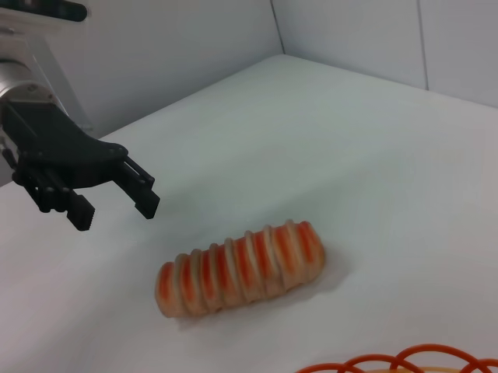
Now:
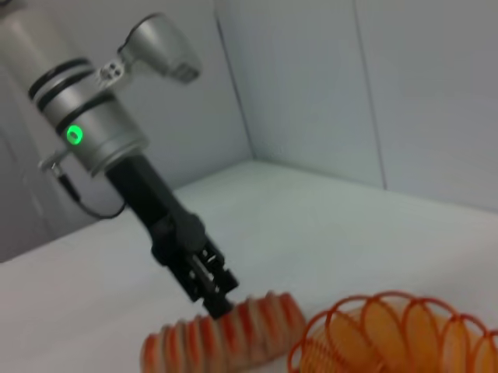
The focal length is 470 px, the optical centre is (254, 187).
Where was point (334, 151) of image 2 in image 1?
[372, 47]
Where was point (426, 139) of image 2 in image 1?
[479, 36]
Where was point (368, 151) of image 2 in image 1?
[410, 48]
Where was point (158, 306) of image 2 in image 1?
[179, 225]
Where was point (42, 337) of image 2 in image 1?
[69, 253]
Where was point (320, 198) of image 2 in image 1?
[354, 103]
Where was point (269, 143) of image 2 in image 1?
[300, 36]
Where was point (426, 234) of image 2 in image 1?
[469, 150]
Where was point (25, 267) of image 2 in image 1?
hidden
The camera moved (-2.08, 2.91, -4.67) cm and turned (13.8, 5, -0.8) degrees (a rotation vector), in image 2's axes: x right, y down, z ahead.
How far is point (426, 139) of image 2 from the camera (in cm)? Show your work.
In image 1: (479, 36)
Lens distortion: small
Corrected for the turn = (479, 36) rotated by (-13.8, -5, 0.8) degrees = (423, 160)
Parallax in y = 160 - 139 = 21 px
Pixels from centre = 160 - 187 = -27 px
Depth = (focal length * move down - pixels from centre * move ahead) / parallax = (470 * 2.91 - (-27) * (-4.67)) / 21 = (1367.7 - 126.09) / 21 = 1241.61 / 21 = 59.1 cm
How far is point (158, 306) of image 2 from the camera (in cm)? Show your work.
In image 1: (179, 225)
Lens distortion: small
Corrected for the turn = (179, 225) rotated by (-13.8, -5, 0.8) degrees = (130, 344)
Parallax in y = 344 - 306 = 38 px
Pixels from centre = 344 - 187 = 157 px
Depth = (focal length * move down - pixels from centre * move ahead) / parallax = (470 * 2.91 - 157 * (-4.67)) / 38 = (1367.7 - (-733.19)) / 38 = 2100.89 / 38 = 55.3 cm
